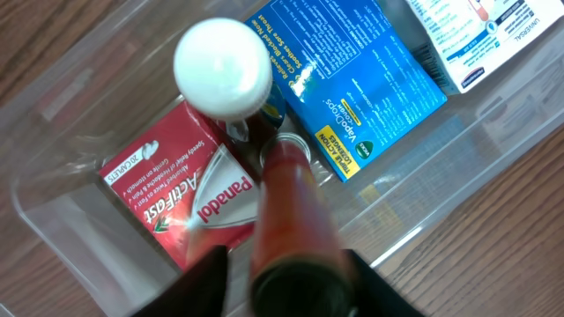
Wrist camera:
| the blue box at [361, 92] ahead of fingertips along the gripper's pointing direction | 9.4 cm |
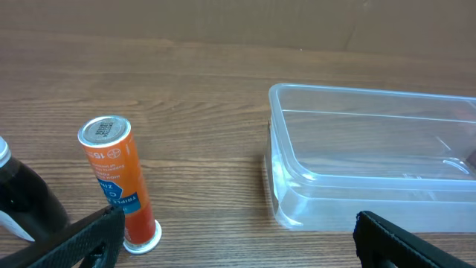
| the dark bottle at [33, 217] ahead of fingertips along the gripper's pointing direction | 6.1 cm |
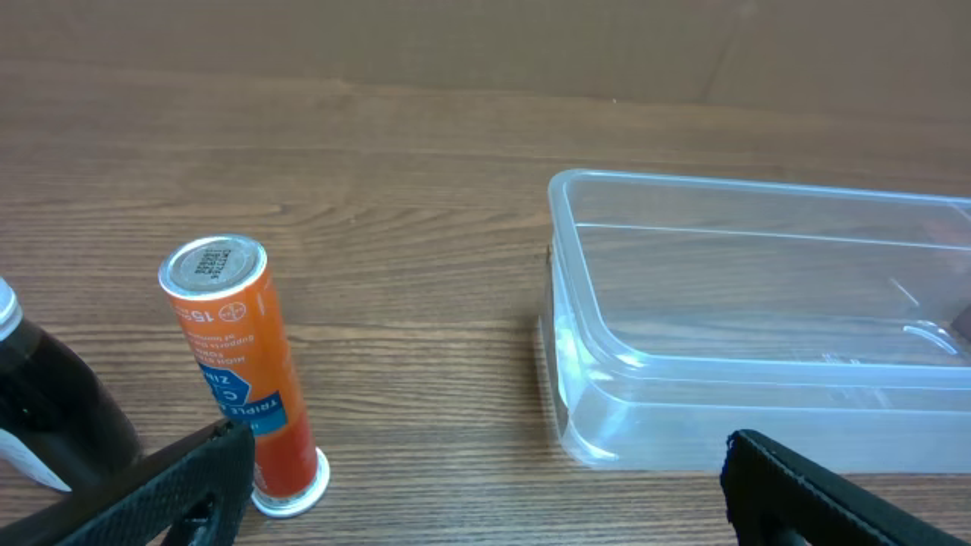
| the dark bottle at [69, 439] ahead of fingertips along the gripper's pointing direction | 6.1 cm |
